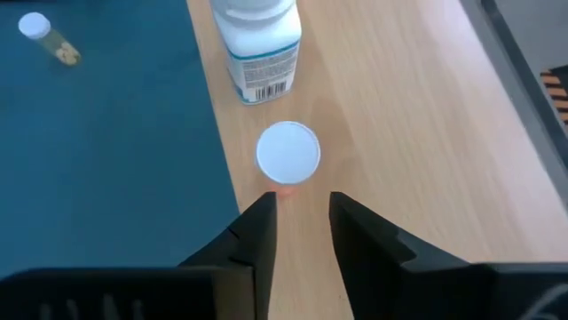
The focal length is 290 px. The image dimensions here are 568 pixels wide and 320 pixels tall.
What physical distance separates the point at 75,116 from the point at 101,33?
112mm

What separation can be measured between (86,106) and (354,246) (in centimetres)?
36.8

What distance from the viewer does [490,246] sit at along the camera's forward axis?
0.17 metres

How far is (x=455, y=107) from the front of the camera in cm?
19.4

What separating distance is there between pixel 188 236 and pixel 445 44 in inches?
11.39

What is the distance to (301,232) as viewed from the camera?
17.0cm

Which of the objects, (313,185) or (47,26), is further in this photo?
(47,26)

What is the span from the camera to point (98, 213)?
0.31 meters

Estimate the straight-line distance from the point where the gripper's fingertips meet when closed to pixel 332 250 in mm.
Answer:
71

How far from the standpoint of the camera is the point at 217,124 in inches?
7.27

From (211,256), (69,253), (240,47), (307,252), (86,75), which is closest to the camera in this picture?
(211,256)

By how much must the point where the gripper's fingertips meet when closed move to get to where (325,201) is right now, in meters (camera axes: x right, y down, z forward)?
(0.016, 0.008, 0.066)

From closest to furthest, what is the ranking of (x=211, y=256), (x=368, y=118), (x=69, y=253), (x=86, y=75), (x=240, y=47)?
(x=211, y=256)
(x=240, y=47)
(x=368, y=118)
(x=69, y=253)
(x=86, y=75)

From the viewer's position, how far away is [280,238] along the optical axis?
0.17 metres

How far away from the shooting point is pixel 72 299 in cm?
3.4

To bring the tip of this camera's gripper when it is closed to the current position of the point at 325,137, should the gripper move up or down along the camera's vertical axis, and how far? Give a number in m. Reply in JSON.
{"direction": "up", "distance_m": 0.032}

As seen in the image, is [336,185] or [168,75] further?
[168,75]

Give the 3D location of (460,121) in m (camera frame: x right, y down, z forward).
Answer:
(0.119, -0.024, 0.192)

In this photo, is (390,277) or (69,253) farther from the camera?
(69,253)

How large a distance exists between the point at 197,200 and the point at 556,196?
298 mm

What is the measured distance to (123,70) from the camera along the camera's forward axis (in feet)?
1.15

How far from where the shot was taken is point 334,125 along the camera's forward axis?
18.7 centimetres

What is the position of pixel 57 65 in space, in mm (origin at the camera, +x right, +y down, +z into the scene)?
(-273, -113, 349)

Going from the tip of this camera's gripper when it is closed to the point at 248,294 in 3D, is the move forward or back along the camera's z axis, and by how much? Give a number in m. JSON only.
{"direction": "back", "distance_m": 0.057}

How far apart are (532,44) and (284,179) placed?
181.0 centimetres

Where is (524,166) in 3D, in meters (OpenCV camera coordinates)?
(0.157, 0.006, 0.185)

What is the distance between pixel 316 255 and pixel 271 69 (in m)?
0.11
